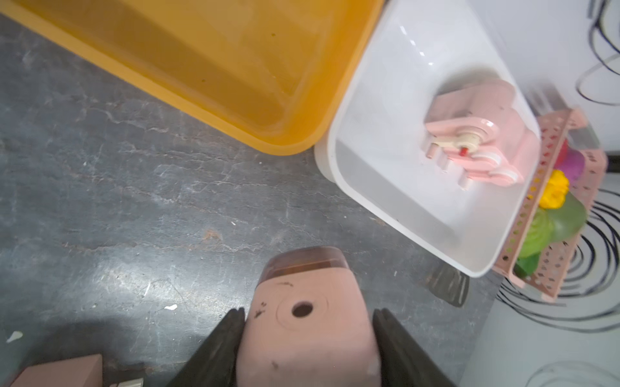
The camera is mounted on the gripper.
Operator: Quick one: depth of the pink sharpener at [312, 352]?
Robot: approx. 69mm
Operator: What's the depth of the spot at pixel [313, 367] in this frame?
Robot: approx. 67mm
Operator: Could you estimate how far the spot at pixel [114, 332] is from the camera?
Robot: approx. 216mm
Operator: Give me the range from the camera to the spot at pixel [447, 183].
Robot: approx. 376mm
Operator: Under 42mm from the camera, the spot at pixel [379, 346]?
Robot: no
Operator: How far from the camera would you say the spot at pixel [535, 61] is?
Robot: approx. 386mm
